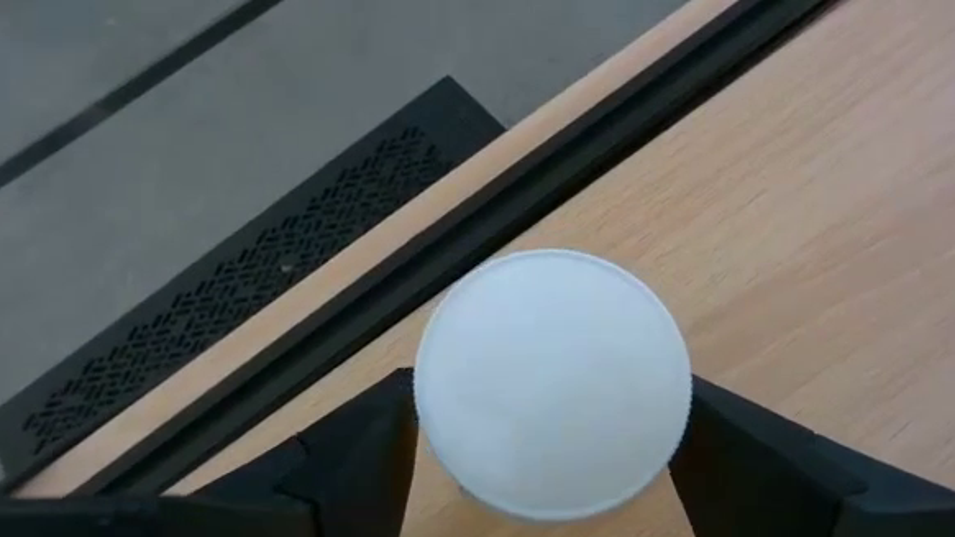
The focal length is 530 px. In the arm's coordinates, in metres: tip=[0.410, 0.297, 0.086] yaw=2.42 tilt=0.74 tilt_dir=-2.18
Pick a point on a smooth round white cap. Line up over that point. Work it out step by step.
Smooth round white cap: at (552, 383)
Spot straight below the gripper: (536, 393)
Gap right in the image ~ 0.003 m
Gap up in the image ~ -0.004 m
Image right, in the arm's axes = (cos(yaw), sin(yaw)) = (cos(2.42), sin(2.42)) = (-0.751, 0.661)
Image up, in the arm's axes = (-sin(yaw), cos(yaw)) = (-0.661, -0.751)
Move = gap right * image right + gap up * image up = 0.003 * (-0.751, 0.661) + (-0.004) * (-0.661, -0.751) = (0.000, 0.005) m
Target = tip + move = (0.410, 0.297) + (0.000, 0.005) = (0.410, 0.302) m
Length of the move = sqrt(0.000**2 + 0.005**2) = 0.005 m
Lined up before the move (within 0.02 m)? 0.005 < 0.02, so yes
